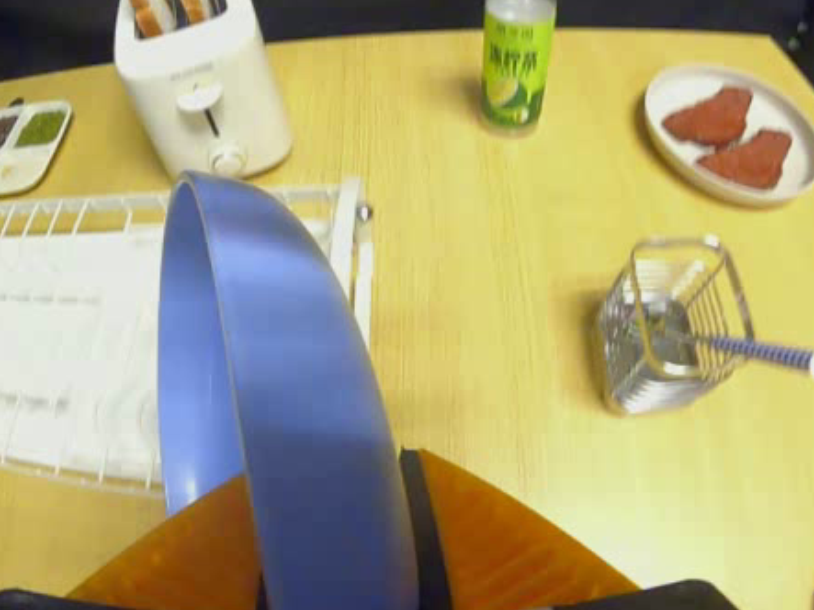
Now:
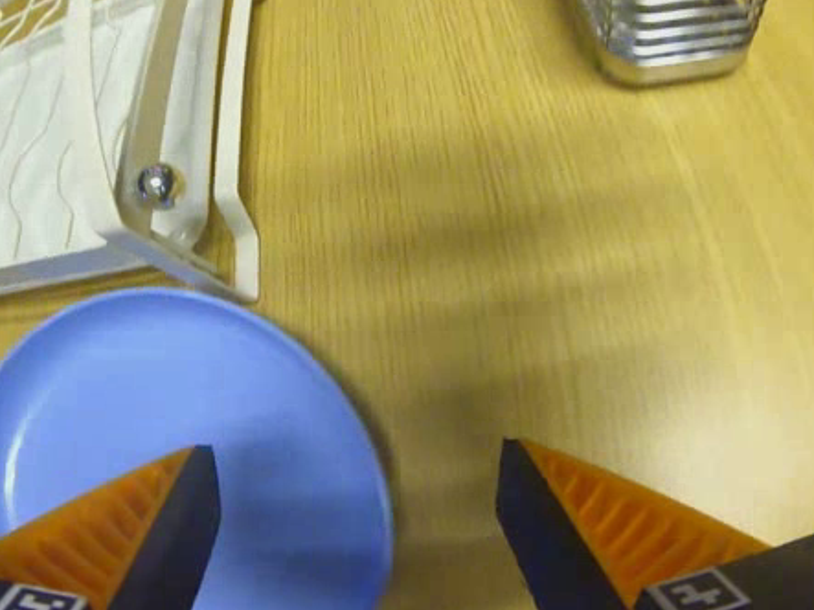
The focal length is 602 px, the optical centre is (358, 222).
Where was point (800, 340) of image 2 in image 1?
[679, 572]
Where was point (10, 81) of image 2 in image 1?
[122, 277]
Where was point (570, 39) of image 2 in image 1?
[587, 372]
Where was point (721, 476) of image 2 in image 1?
out of view
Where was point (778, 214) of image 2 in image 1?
[684, 502]
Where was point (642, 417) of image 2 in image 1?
hidden
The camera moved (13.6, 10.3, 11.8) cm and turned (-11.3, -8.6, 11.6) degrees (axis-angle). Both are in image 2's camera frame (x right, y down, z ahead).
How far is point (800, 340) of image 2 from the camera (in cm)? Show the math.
Same point in image 1: (679, 572)
Lens distortion: too large to triangulate
Depth by eye ≈ 17.1 cm
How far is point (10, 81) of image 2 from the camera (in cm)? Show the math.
Same point in image 1: (122, 277)
Lens distortion: too large to triangulate
Depth by eye ≈ 38.8 cm
